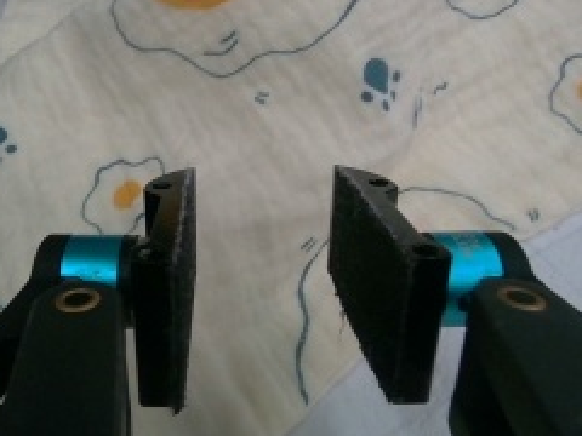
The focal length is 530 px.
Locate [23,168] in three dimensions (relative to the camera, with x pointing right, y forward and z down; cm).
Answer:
(-9.2, 16.9, -1.7)

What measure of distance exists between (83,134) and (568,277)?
0.16 meters

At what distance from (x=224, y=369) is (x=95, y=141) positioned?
0.301 ft

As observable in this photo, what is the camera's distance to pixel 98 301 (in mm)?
67

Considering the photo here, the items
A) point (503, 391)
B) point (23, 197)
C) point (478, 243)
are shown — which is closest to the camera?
point (503, 391)

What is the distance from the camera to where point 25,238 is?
0.16 metres

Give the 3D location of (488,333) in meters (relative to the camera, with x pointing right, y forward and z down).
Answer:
(0.024, 0.071, 0.014)

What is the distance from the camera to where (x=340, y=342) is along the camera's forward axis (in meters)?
0.15

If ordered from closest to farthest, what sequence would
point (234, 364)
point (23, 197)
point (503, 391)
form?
point (503, 391), point (234, 364), point (23, 197)

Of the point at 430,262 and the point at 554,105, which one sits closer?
the point at 430,262

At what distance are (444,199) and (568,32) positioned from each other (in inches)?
3.96

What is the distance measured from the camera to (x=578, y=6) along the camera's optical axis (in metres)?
0.23

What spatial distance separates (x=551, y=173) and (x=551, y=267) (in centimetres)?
3.5

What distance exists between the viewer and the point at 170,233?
81 mm

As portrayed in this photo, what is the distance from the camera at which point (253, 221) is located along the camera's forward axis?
165 mm

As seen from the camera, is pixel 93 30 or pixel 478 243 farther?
pixel 93 30

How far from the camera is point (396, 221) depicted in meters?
0.09

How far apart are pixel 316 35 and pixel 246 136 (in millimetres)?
49

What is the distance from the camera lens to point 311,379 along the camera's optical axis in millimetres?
140

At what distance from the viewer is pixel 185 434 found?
0.13 meters

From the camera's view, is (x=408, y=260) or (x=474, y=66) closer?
(x=408, y=260)

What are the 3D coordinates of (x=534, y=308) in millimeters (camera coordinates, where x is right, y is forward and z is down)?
(31, 73, 11)
